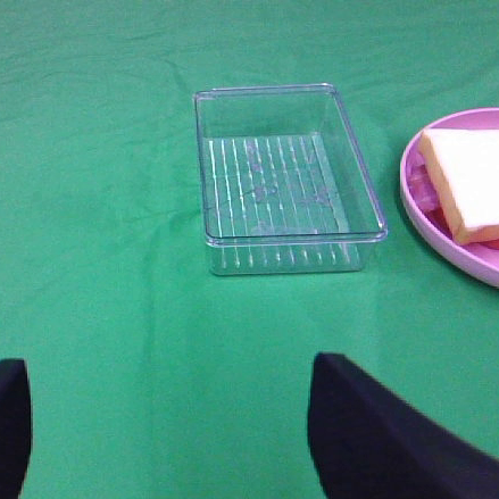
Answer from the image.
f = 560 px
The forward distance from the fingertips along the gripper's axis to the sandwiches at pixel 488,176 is 32.2 cm.
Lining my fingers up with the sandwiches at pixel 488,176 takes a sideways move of 25.2 cm to the right.
